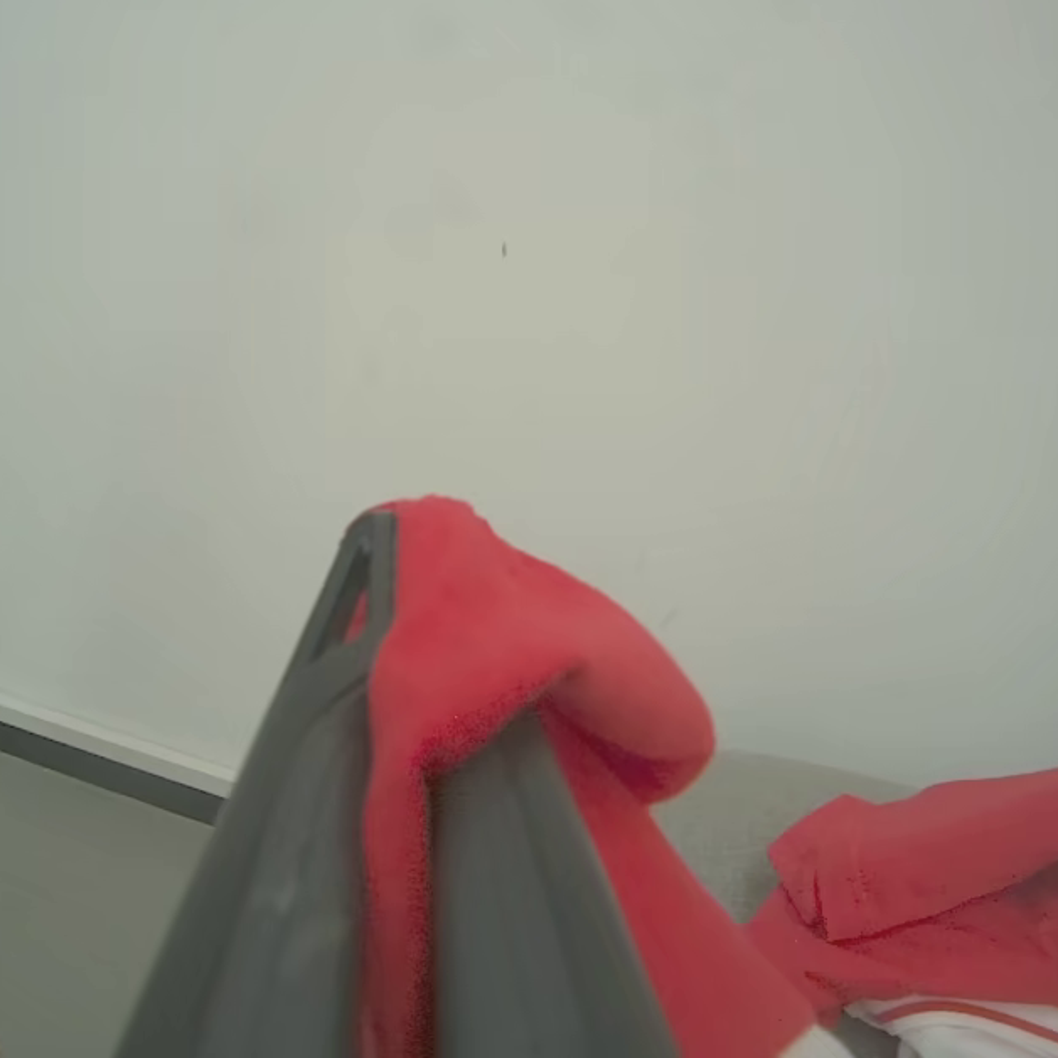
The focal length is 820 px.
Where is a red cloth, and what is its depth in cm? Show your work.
Location: (998, 887)
Edges: (1023, 1001), (1053, 771)
Apparent size = sqrt((1053 - 1023)^2 + (1001 - 771)^2) = 232 px
Real size: about 8.2 cm
Depth = focal length * real size / apparent size = 820 * 8.2 / 232 = 29.0 cm
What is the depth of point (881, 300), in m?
0.528
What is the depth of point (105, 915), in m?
0.703
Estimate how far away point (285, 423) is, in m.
0.665
